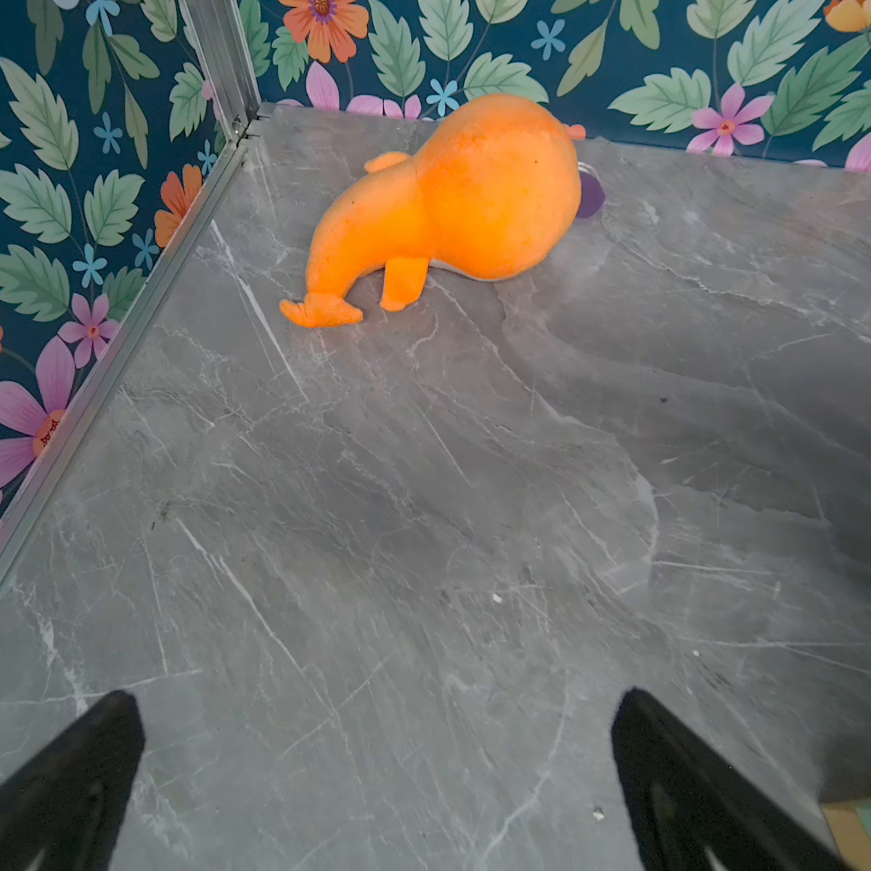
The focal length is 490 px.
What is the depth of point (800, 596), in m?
0.272
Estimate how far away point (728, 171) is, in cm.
41.7
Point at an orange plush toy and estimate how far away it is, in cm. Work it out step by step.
Pixel: (468, 207)
Opposite edges: (284, 313), (572, 141)
Apparent size = sqrt((572 - 284)^2 + (313 - 141)^2) = 335 px
Physical size ≈ 22.6 cm
Distance from the camera = focal length * physical size / apparent size = 490 * 22.6 / 335 = 33.1 cm
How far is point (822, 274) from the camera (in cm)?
36.5
